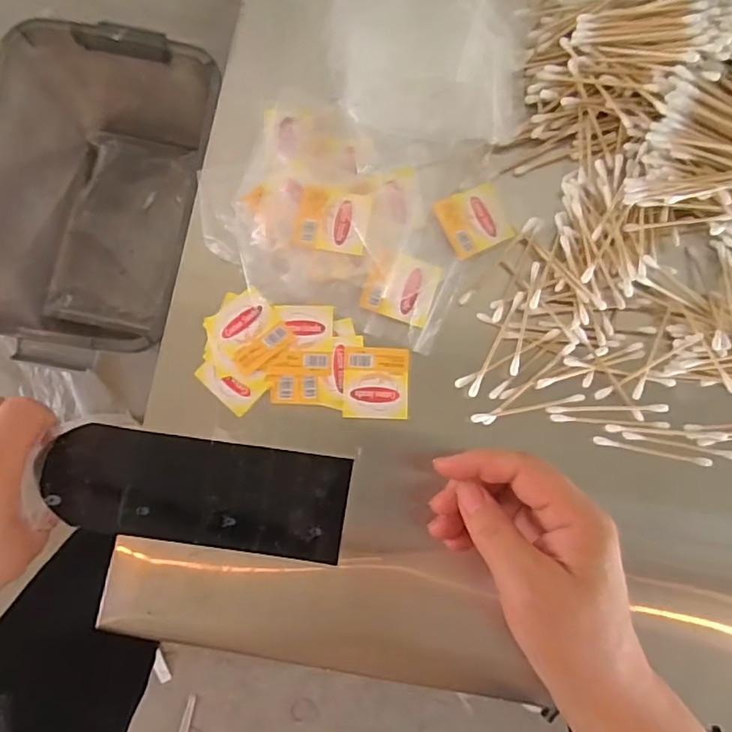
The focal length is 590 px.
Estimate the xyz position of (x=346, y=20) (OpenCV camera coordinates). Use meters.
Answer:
(-0.012, -0.222, 0.377)

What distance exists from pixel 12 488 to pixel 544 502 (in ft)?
0.900

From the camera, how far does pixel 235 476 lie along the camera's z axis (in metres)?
0.347

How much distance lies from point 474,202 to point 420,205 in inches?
1.36

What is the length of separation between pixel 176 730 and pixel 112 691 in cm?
35.3

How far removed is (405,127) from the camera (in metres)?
0.371

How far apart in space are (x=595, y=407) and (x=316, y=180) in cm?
22.5

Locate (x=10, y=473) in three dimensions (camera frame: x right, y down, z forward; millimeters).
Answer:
(-190, 57, 313)

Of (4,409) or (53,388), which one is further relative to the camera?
(53,388)

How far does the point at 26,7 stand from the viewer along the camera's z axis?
0.889 metres

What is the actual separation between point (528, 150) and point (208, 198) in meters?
0.207

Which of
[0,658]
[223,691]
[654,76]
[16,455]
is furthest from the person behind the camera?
[223,691]

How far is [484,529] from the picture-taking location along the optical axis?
285mm

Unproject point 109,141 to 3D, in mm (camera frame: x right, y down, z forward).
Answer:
(-344, -301, 786)

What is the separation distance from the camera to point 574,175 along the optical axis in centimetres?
37.1

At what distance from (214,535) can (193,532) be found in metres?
0.012

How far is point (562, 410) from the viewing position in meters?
0.355

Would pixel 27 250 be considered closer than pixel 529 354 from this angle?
No

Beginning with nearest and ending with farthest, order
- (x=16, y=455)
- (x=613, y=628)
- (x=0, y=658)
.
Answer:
(x=613, y=628), (x=16, y=455), (x=0, y=658)

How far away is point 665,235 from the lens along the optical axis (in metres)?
0.379

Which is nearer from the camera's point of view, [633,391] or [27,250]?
[633,391]

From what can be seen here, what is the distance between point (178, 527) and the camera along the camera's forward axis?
1.116 feet

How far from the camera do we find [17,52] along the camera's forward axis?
684 mm
